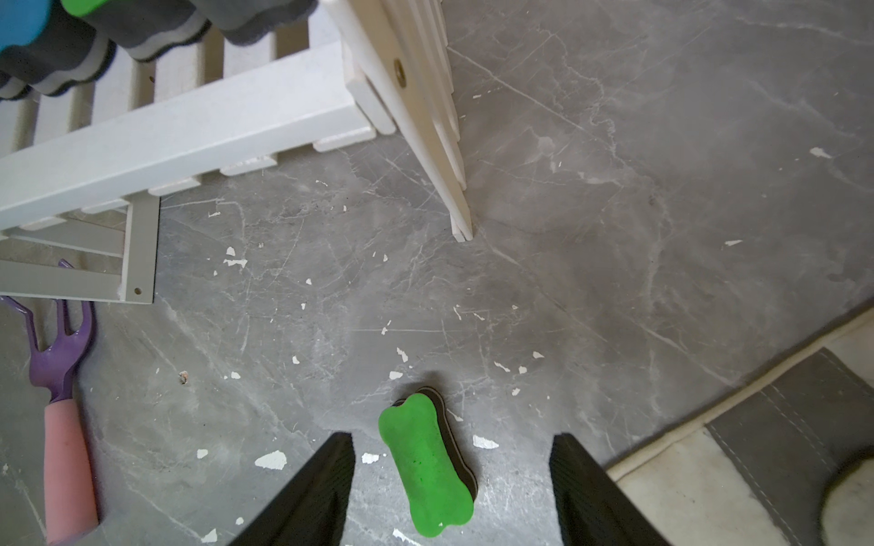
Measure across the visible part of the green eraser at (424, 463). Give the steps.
Physical size ≈ 3.7 cm
Edge pixels: (399, 474), (458, 450)
Size in pixels = √((458 - 399)² + (474 - 450)²) = 64 px
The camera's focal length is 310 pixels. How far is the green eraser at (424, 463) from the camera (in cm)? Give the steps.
Depth = focal length × physical size / size in pixels = 310 × 3.7 / 64 = 17.9 cm
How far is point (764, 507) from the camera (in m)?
0.156
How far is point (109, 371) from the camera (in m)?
0.269
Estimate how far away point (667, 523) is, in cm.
16.4
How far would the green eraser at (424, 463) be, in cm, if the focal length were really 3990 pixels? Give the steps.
Depth = focal length × physical size / size in pixels = 3990 × 3.7 / 64 = 230.7 cm
